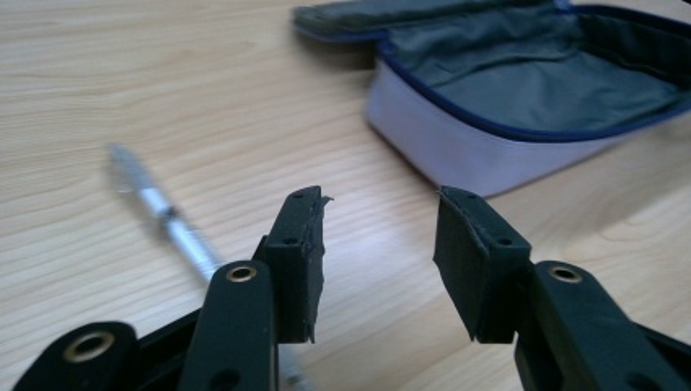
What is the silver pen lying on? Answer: The pen is lying on a light wood-grain surface.
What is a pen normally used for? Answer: A pen is normally used for writing or drawing.
Estimate the depth separation of point (108, 17) relative to point (18, 96). Spell it out. Answer: Six centimetres.
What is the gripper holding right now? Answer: Nothing
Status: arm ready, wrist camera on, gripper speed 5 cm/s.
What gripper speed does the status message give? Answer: 5 cm/s
Point (400, 191) or the pen at pixel (167, 220), which one's closer? Answer: The pen at pixel (167, 220).
depth check: point (499, 313) beyond the case at pixel (522, 90)? (yes/no) Answer: No.
Kindly provide the distance between point (18, 96) and the pen at pixel (167, 220). Spell it out. Answer: Thirteen centimetres.
